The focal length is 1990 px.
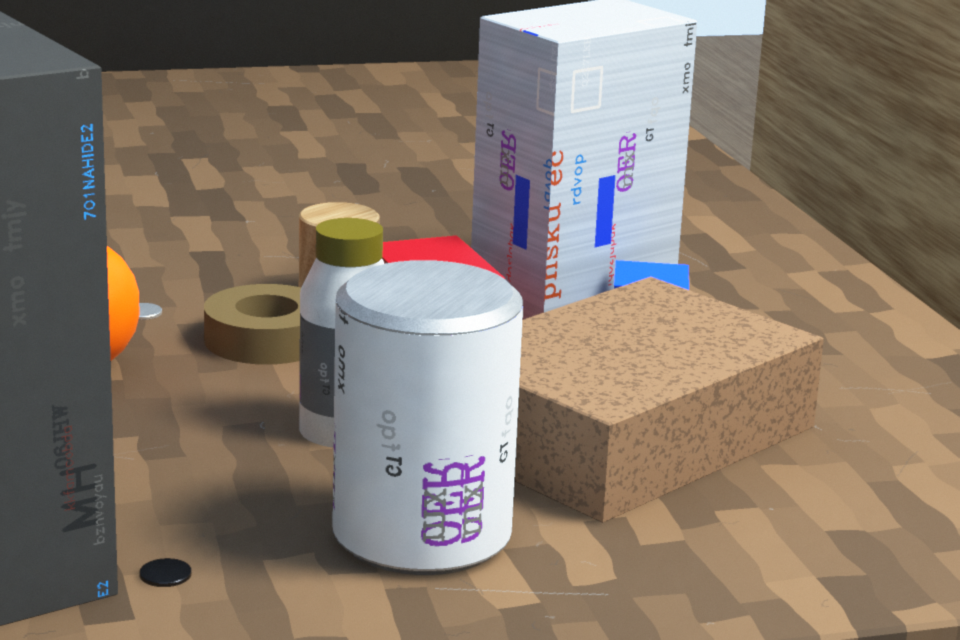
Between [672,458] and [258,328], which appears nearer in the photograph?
[672,458]

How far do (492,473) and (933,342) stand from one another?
357 millimetres

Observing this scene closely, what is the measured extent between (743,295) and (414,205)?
0.233m

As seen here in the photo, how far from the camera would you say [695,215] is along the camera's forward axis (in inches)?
48.61

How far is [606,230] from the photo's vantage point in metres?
1.034

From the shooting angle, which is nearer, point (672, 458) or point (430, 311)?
point (430, 311)

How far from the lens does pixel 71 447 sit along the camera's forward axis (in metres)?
0.737

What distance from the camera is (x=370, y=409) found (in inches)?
30.35

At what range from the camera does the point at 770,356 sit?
901mm

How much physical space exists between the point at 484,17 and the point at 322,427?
0.801ft

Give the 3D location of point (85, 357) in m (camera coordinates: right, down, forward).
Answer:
(-0.144, 0.014, 0.728)

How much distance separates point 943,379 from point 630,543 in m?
0.255

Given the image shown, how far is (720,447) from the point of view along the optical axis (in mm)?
890

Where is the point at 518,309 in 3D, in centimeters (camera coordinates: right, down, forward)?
(1.5, -0.4, 77.8)

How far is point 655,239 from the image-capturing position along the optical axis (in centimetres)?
105.9

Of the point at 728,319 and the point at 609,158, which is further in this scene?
the point at 609,158

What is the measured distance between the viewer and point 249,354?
0.987 meters
